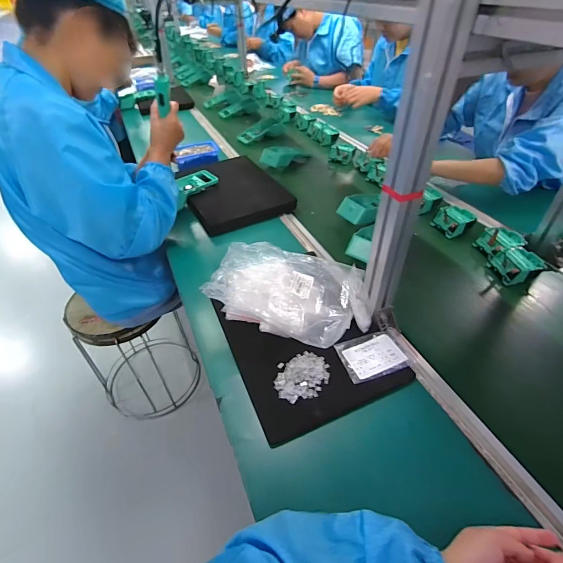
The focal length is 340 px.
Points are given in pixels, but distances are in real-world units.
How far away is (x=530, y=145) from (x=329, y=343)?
2.325ft

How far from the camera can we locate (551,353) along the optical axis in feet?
1.955

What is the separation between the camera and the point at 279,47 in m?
2.288

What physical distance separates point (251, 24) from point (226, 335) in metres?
2.594

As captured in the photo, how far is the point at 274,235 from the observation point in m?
0.852

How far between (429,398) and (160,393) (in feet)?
3.411

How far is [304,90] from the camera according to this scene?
1853 millimetres

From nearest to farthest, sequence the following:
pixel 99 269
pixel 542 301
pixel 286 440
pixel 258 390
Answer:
pixel 286 440 < pixel 258 390 < pixel 542 301 < pixel 99 269

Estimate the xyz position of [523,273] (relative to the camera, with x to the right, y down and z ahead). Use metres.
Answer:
(0.476, -0.016, 0.672)

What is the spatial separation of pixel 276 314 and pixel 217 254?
0.942ft

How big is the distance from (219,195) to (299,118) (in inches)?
26.64

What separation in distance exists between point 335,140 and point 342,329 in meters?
0.903

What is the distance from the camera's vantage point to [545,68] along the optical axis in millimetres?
850

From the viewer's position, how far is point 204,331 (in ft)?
2.026

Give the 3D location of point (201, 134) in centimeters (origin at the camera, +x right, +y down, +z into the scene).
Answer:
(-31.7, -58.5, 135.3)

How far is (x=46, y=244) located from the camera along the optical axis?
0.757 meters

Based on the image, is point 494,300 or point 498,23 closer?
point 498,23

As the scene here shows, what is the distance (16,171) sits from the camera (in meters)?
0.649

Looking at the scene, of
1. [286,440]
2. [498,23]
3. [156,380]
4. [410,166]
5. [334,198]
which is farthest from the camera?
[156,380]

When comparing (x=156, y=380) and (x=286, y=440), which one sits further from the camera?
(x=156, y=380)

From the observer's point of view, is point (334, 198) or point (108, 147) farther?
point (334, 198)

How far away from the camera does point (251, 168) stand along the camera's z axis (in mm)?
1022

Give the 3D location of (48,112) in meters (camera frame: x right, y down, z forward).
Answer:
(-0.412, -0.299, 0.604)
